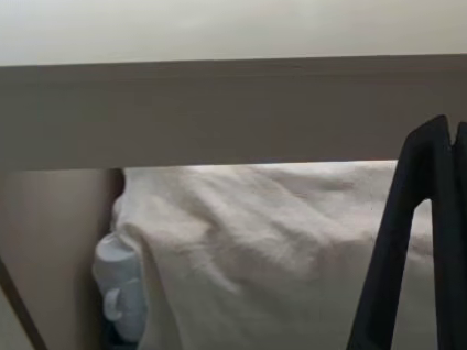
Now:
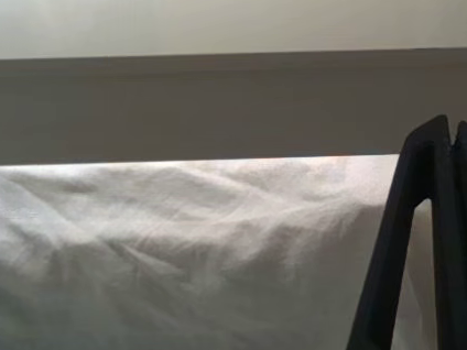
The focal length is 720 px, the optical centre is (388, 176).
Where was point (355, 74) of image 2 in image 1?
out of view
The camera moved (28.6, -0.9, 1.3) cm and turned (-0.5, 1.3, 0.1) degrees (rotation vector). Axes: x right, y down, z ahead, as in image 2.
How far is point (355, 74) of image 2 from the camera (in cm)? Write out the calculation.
Same point in image 1: out of view, so can't triangulate
Estimated depth ≈ 53.5 cm
